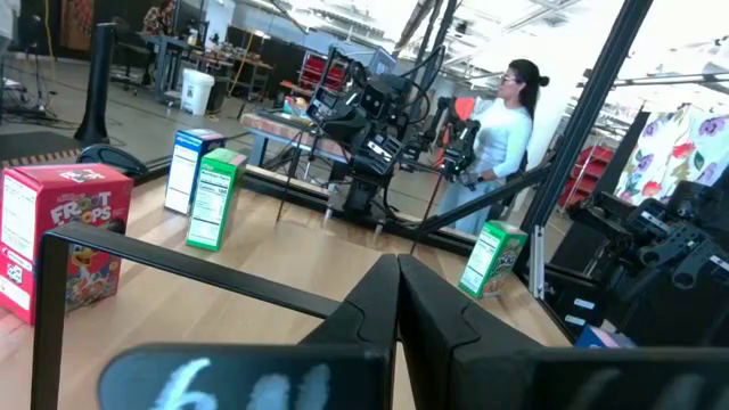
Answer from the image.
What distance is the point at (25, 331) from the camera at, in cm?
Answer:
Roughly 29.0 centimeters
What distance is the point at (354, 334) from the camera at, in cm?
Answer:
Roughly 6.0 centimeters
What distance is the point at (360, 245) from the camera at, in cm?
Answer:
Roughly 66.3 centimeters
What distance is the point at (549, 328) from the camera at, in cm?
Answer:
Roughly 59.2 centimeters
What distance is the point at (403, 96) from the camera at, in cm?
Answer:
Roughly 64.1 centimeters
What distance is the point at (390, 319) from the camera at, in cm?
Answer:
Roughly 6.6 centimeters
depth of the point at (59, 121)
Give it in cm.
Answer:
Roughly 321.0 centimeters
